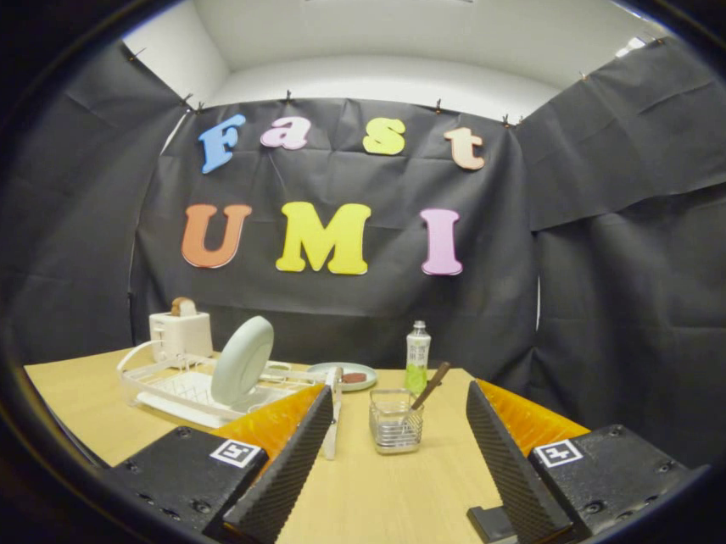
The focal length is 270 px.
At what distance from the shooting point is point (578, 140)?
719 mm

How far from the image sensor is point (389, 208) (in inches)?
42.79

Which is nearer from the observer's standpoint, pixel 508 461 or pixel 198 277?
pixel 508 461

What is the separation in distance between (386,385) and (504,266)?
0.743m

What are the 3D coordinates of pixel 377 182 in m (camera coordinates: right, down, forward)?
(0.053, -0.436, 1.105)

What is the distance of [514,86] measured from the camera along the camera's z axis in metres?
1.139

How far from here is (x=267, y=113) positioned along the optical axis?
111.4cm

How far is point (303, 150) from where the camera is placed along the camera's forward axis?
1.101 m

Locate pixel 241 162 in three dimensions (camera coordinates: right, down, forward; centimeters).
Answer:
(-57.7, -56.9, 106.7)

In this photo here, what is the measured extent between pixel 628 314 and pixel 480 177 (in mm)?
918

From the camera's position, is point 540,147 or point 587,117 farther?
point 540,147

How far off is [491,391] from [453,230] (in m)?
1.028

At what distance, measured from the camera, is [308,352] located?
3.174 feet

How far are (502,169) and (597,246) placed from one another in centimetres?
65.1

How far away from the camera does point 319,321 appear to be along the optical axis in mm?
990

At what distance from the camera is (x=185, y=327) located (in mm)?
648

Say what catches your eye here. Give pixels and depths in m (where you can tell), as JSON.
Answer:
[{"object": "spoon", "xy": [432, 385], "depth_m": 0.379}, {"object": "dish rack", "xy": [179, 390]}, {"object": "plate", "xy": [242, 361], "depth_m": 0.377}, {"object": "wire basket", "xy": [395, 424]}]

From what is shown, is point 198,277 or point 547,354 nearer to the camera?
point 547,354
